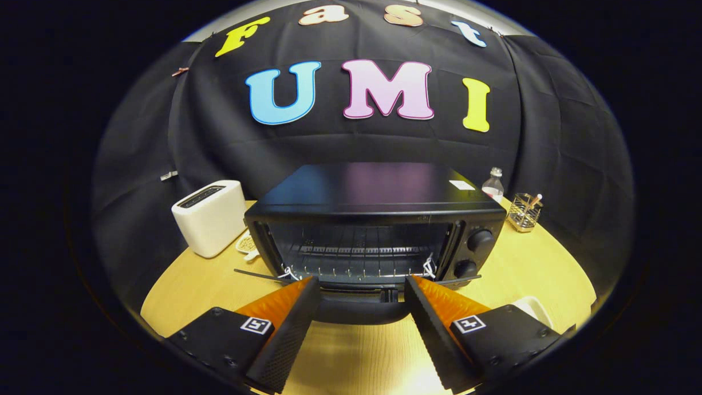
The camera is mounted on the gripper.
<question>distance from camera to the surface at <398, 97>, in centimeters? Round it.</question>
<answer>61 centimeters</answer>
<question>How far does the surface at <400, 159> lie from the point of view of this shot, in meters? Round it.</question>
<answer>0.71 meters</answer>
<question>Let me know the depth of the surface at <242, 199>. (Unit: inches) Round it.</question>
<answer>18 inches</answer>
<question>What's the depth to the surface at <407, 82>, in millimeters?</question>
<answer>575 millimeters</answer>
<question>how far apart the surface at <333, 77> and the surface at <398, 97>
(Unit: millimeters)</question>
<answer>264 millimeters</answer>
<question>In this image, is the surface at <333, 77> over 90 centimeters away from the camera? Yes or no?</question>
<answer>no</answer>
